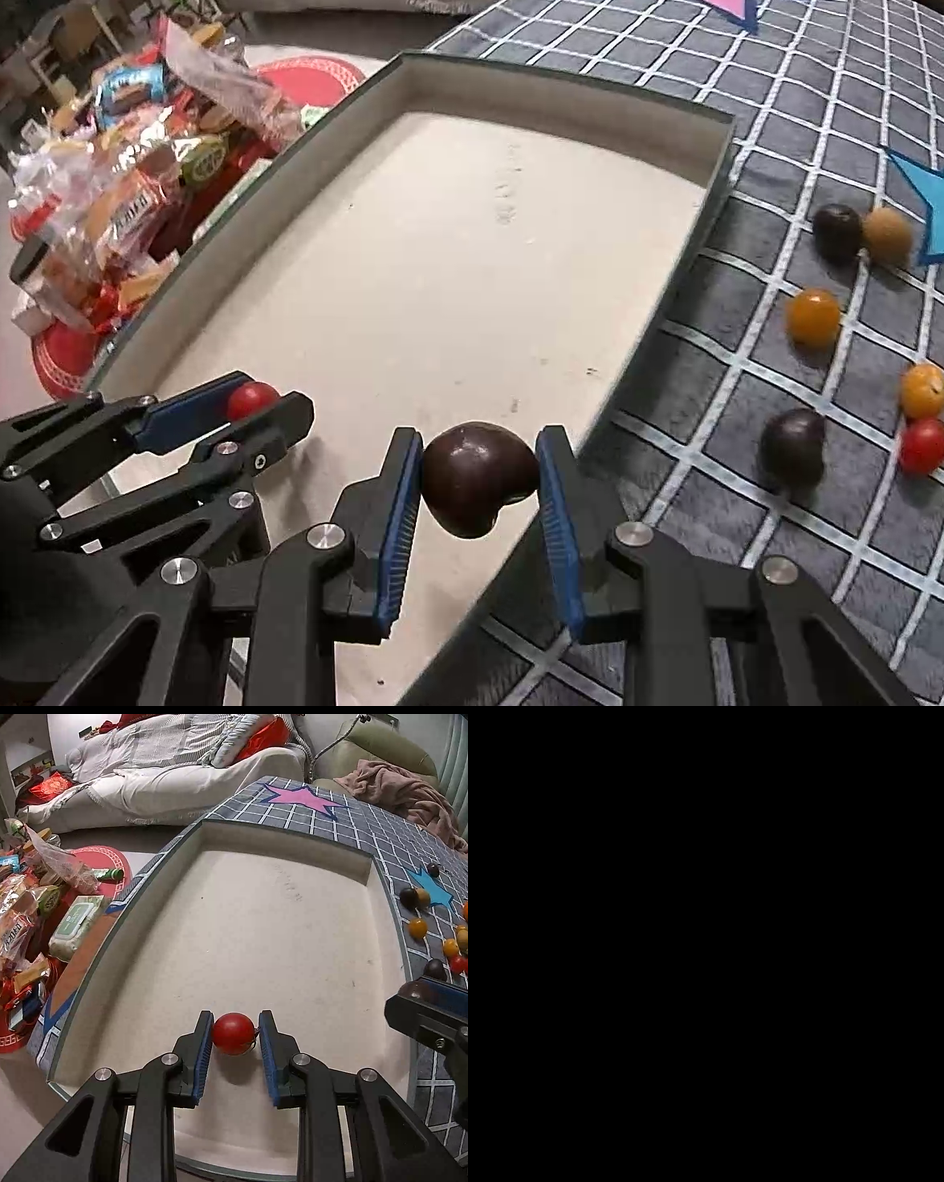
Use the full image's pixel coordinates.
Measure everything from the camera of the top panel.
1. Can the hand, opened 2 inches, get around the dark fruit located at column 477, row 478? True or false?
True
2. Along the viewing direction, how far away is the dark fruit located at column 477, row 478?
Around 4.1 inches
